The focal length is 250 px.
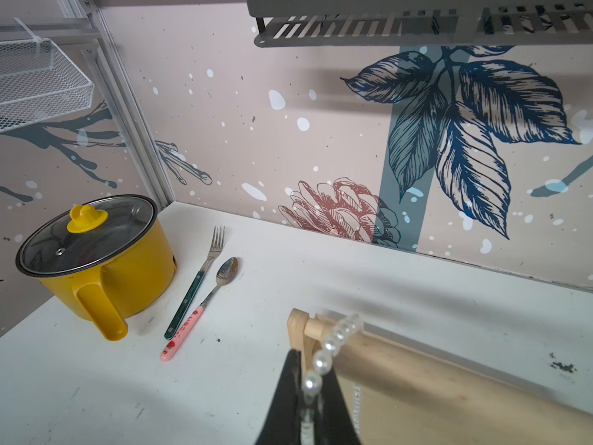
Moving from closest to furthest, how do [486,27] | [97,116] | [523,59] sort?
1. [486,27]
2. [523,59]
3. [97,116]

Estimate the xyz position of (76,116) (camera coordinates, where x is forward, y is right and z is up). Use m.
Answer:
(0.497, -0.421, 0.191)

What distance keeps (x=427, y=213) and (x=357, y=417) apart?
344 millimetres

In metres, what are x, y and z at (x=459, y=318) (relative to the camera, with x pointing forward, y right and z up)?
(0.367, 0.247, -0.135)

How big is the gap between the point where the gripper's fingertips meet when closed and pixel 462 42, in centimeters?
24.7

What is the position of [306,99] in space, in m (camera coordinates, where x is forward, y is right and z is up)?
(0.429, 0.018, 0.199)

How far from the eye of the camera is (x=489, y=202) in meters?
0.404

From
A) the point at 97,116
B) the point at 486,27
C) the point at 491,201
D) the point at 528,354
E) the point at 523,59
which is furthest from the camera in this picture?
the point at 97,116

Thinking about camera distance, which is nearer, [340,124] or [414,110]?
[414,110]

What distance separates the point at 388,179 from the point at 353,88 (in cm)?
15.9

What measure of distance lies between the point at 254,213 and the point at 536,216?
21.36 inches

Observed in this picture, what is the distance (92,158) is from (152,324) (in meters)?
0.361

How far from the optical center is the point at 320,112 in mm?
432

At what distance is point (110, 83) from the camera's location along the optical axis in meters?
0.515

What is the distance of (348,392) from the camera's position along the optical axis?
8.33 inches

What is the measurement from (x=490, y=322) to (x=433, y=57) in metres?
0.366

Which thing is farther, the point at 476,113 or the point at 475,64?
the point at 476,113

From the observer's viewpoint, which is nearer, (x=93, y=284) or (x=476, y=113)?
(x=93, y=284)

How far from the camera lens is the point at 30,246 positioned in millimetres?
365

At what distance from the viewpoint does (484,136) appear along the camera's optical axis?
0.359m

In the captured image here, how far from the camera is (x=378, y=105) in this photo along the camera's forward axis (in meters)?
0.392

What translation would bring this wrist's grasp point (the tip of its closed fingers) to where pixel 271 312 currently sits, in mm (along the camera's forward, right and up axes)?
(304, -44, -83)

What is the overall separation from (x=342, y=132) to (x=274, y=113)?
5.19 inches

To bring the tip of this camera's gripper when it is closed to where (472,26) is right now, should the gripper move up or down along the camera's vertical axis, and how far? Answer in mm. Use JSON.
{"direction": "up", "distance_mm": 192}

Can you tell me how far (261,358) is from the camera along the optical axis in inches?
13.70

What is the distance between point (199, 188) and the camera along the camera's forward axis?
64.3 cm

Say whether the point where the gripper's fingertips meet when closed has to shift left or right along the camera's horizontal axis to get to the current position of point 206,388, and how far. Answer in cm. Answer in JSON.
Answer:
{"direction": "left", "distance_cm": 11.8}
